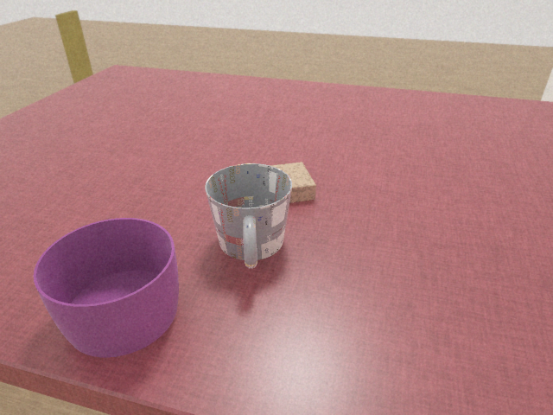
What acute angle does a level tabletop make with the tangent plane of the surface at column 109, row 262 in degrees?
83 deg
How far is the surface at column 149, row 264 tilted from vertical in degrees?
9 deg
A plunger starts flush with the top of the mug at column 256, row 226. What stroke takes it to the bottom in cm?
5.8 cm
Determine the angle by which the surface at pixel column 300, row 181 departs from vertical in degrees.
90 deg
